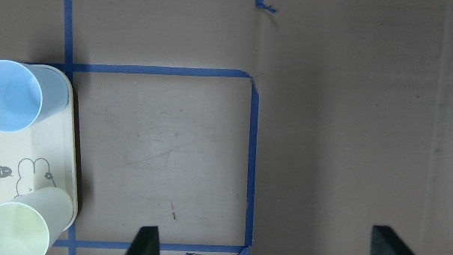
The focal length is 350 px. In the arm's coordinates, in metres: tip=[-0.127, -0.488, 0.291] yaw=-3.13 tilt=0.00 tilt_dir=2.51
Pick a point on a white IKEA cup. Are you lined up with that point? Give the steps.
White IKEA cup: pixel (35, 237)
Spot straight below the gripper: (250, 127)
Gap right in the image ≈ -0.277 m
Gap up in the image ≈ -0.136 m
Image right, in the arm's axes = (cos(yaw), sin(yaw)) = (cos(-3.13), sin(-3.13)) = (-1.000, -0.012)
Image up, in the arm's axes = (-sin(yaw), cos(yaw)) = (0.012, -1.000)
Move = gap right × image right + gap up × image up = -0.277 × (-1.000, -0.012) + (-0.136) × (0.012, -1.000) = (0.275, 0.139) m
New position = tip + move = (-0.127, -0.488) + (0.275, 0.139) = (0.148, -0.349) m
Distance to move = √(0.275² + 0.139²) = 0.308 m
Lined up (within 0.02 m)? 0.308 ≥ 0.02, so no
